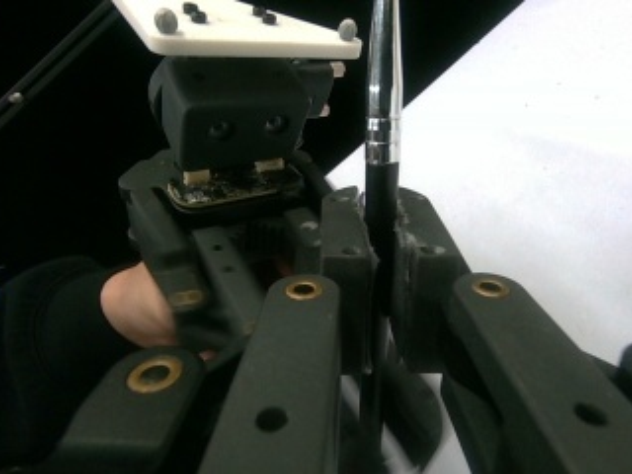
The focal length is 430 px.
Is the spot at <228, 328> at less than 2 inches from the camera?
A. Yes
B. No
B
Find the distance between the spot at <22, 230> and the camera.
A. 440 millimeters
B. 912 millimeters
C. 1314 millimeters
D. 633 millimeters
B
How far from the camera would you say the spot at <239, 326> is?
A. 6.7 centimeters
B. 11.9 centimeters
B
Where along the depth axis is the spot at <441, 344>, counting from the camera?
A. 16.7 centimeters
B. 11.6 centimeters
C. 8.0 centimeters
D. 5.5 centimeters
C
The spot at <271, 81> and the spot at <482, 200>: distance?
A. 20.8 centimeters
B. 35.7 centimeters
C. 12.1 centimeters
A
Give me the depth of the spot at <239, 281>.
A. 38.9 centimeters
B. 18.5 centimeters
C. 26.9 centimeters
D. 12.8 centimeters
D
